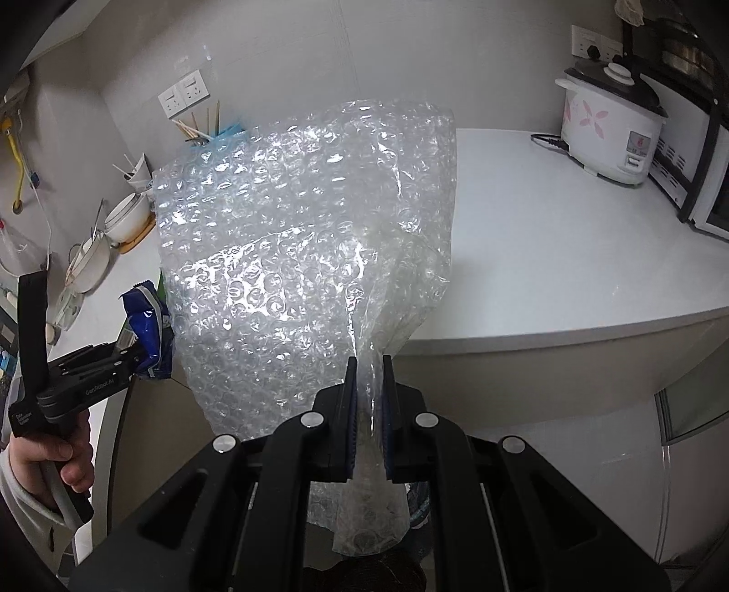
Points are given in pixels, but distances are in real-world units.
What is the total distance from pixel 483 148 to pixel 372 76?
291 millimetres

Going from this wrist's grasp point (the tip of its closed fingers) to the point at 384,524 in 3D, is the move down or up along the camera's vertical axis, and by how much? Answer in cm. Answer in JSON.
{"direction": "down", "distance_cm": 8.0}

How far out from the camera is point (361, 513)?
0.362 ft

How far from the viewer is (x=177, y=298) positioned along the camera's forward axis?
14.2 centimetres

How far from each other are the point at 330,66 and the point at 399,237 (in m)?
0.553

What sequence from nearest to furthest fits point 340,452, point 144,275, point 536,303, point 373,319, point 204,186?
point 340,452
point 373,319
point 204,186
point 536,303
point 144,275

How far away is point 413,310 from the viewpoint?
130mm

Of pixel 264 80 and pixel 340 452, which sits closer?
pixel 340 452

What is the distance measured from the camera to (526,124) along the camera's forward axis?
0.444m

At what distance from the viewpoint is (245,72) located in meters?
0.423

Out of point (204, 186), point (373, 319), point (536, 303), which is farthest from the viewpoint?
point (536, 303)

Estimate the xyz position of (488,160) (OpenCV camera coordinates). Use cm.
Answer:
(18.1, -21.3, 37.2)

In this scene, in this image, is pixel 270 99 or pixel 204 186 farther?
pixel 270 99

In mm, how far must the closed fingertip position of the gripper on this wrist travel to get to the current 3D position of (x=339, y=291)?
43

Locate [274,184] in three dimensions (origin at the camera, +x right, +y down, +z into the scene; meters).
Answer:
(-0.055, -0.063, 0.142)

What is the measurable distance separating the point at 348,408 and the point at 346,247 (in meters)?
0.080

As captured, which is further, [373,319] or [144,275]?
[144,275]

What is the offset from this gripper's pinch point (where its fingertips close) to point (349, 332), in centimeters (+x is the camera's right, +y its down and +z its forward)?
(-1.1, -2.0, 0.1)

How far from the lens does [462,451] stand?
0.200ft

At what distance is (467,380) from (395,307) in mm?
274

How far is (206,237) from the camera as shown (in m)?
0.143

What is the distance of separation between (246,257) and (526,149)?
467 millimetres

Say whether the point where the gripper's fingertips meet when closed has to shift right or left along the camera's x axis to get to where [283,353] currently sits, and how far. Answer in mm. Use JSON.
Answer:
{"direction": "left", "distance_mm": 44}

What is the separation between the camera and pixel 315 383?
0.426 feet

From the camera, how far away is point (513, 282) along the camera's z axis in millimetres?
261

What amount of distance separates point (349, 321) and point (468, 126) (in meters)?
0.495

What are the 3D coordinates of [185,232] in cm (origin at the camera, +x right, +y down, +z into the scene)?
(-11.7, -4.1, 14.5)
